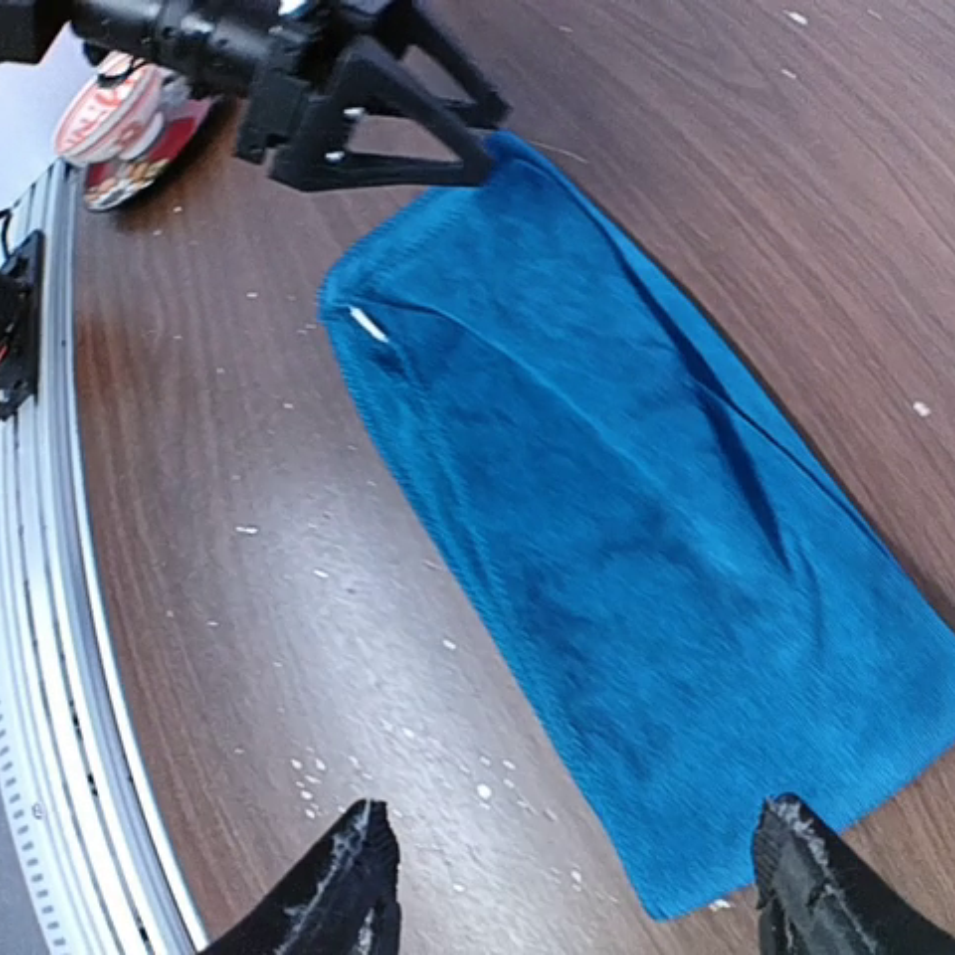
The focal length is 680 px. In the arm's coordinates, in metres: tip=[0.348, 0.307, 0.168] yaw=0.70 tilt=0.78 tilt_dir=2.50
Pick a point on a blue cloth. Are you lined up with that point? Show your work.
Blue cloth: pixel (717, 641)
Spot straight below the gripper: (667, 758)
Gap right in the picture: about 0.019 m
Gap up in the picture: about 0.041 m
Picture right, in the arm's axes = (cos(yaw), sin(yaw)) = (cos(0.70), sin(0.70)) = (0.765, 0.644)
Picture up, in the arm's axes = (-sin(yaw), cos(yaw)) = (-0.644, 0.765)
Move = gap right * picture right + gap up * picture up = 0.019 * (0.765, 0.644) + 0.041 * (-0.644, 0.765) = (-0.012, 0.044) m
Goal = tip + move = (0.348, 0.307) + (-0.012, 0.044) = (0.336, 0.351) m
Distance to move = sqrt((-0.012)^2 + 0.044^2) = 0.046 m
Lined up (within 0.02 m)? 0.046 >= 0.02, so no
